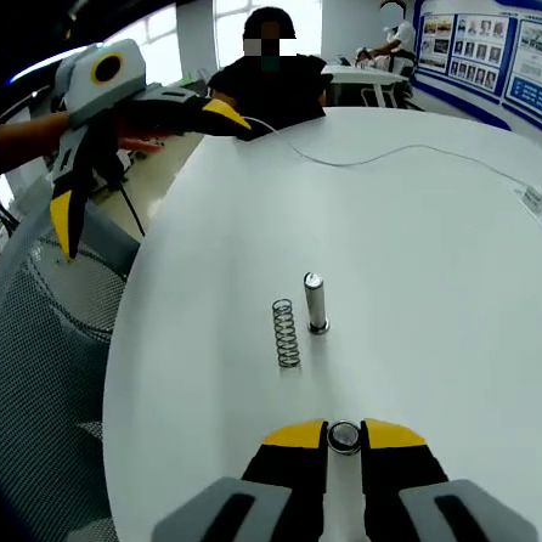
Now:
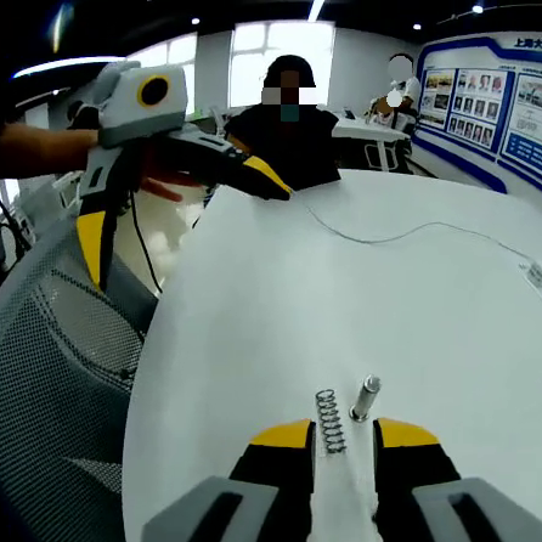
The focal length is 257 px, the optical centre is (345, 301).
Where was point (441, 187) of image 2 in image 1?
[430, 119]
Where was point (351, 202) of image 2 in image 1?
[333, 133]
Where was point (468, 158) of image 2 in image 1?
[471, 101]
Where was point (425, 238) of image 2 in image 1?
[409, 161]
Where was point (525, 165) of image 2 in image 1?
[531, 109]
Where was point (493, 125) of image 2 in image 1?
[497, 69]
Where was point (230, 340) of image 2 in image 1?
[199, 266]
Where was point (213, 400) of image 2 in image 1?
[179, 322]
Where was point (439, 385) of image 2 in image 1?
[412, 298]
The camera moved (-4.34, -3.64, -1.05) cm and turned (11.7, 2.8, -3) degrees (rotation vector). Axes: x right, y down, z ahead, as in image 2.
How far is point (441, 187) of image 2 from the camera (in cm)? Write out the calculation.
In image 1: (430, 119)
Lens distortion: too large to triangulate
Estimated depth ≈ 68.7 cm
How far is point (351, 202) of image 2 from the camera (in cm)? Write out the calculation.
In image 1: (333, 133)
Lens distortion: too large to triangulate
Estimated depth ≈ 50.2 cm
